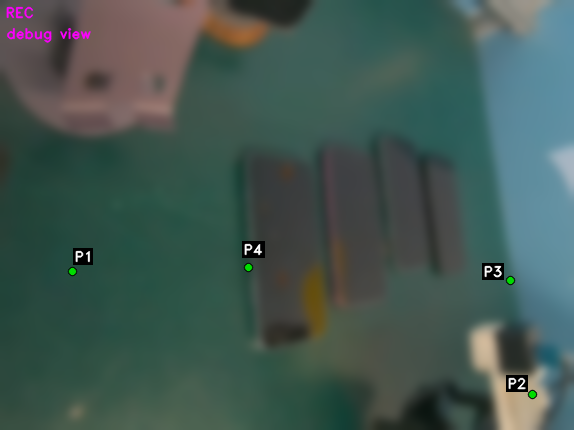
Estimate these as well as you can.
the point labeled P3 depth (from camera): 63.8 centimetres
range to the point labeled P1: 27.3 centimetres
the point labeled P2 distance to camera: 28.1 centimetres
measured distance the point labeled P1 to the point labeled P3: 61.0 centimetres
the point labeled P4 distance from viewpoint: 34.3 centimetres
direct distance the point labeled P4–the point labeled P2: 22.8 centimetres
